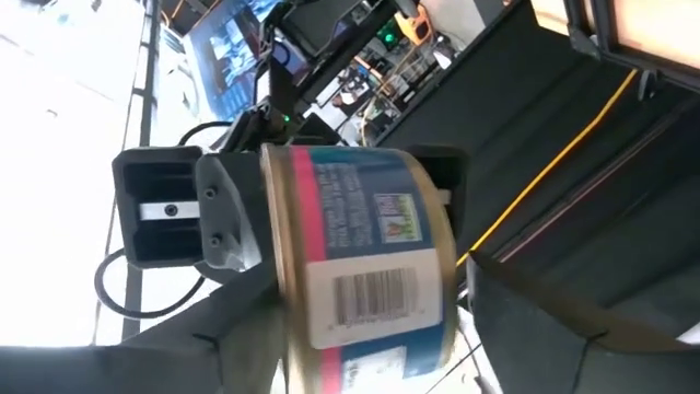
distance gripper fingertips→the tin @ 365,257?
2.6 cm

